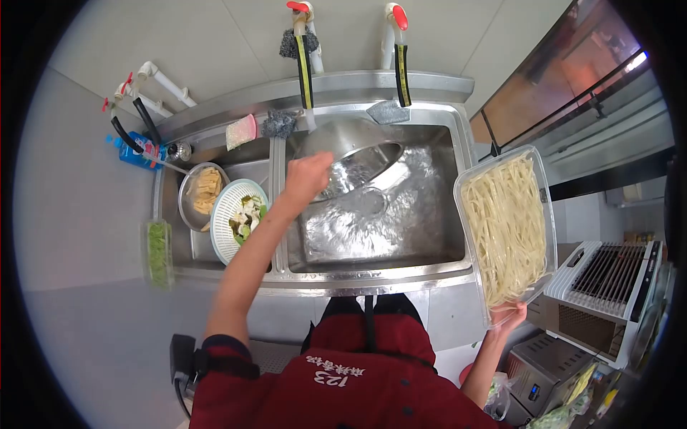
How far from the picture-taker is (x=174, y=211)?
28.42 inches

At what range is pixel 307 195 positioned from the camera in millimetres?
348

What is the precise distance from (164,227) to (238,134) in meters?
0.429

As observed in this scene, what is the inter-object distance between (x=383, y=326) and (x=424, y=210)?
1.447ft

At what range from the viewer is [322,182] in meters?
0.362

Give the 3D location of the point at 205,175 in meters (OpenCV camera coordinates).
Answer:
(-0.580, -0.154, 0.745)

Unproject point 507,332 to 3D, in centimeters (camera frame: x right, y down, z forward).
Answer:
(32.8, 24.6, 31.2)

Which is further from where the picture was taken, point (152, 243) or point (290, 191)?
point (152, 243)

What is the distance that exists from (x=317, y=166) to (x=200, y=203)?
2.148 ft

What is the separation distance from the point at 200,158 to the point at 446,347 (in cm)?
183.2

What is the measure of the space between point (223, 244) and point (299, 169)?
553 mm

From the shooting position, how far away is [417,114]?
0.626m

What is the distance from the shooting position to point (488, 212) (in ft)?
1.052

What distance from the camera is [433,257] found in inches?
29.31

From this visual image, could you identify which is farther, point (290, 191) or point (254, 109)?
point (254, 109)

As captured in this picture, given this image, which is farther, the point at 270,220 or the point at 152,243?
the point at 152,243

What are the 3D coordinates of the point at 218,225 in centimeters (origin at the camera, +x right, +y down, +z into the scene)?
(-47.9, 4.4, 70.7)

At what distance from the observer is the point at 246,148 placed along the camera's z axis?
79.2cm

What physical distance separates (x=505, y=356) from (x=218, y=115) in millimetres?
2156

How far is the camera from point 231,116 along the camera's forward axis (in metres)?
0.595

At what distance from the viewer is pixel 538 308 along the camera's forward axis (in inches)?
36.43
